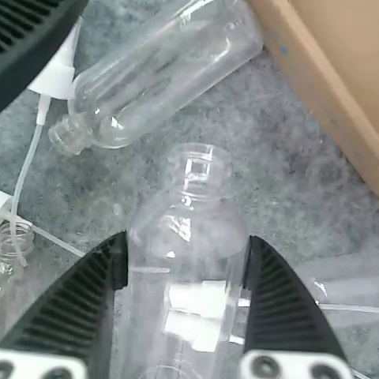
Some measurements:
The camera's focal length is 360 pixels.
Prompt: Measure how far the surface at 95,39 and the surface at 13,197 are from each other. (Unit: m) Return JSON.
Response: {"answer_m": 0.105}

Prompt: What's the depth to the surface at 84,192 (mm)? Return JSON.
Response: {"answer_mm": 219}

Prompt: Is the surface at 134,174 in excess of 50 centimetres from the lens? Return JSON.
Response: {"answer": false}

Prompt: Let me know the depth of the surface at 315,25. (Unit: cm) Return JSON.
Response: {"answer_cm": 19.5}

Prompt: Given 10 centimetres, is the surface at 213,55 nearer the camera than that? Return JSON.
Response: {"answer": false}

